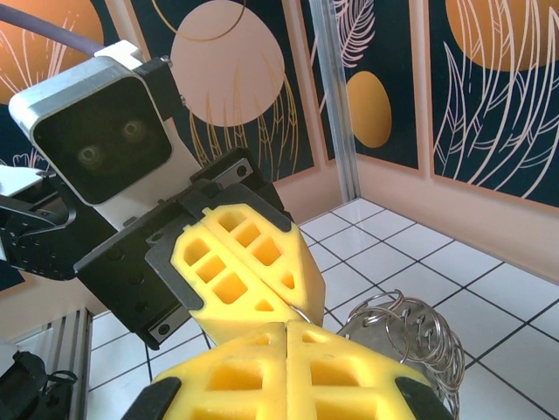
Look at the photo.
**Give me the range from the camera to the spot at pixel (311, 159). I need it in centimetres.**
90.2 centimetres

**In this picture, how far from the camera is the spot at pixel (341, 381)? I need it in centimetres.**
7.2 centimetres

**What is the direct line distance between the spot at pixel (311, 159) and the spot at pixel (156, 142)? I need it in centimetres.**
78.2 centimetres

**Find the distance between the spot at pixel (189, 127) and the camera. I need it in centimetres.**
75.1 centimetres

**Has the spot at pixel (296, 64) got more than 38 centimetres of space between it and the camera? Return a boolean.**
true

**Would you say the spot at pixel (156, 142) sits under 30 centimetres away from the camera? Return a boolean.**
true

